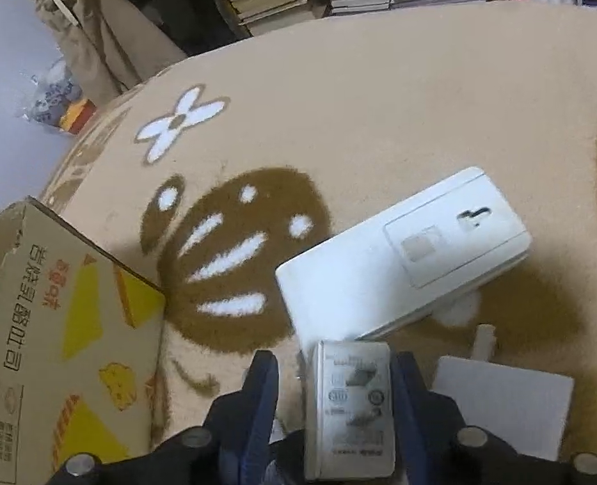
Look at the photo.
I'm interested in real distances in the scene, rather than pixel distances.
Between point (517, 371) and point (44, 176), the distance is 1316 millimetres.
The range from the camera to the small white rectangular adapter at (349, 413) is 127 millimetres.
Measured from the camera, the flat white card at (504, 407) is 106 millimetres away.
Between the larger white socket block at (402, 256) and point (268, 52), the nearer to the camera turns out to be the larger white socket block at (402, 256).
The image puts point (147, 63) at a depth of 973 millimetres.
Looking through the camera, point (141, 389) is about 191 millimetres away.
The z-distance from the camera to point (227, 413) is 87 millimetres.
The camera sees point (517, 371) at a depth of 110 millimetres.
